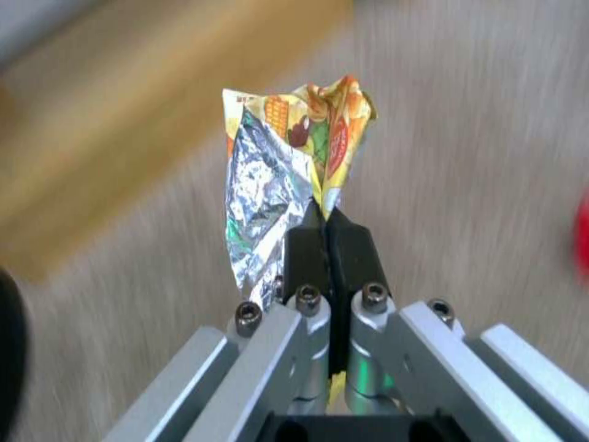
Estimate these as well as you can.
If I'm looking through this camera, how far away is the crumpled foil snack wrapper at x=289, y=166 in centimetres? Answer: 14.9
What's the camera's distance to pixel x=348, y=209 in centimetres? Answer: 37.4
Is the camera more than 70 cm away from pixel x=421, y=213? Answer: no
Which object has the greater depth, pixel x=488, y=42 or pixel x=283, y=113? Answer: pixel x=488, y=42
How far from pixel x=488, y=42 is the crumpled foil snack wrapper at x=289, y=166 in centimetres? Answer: 44.8
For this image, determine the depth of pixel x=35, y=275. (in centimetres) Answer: 41.1
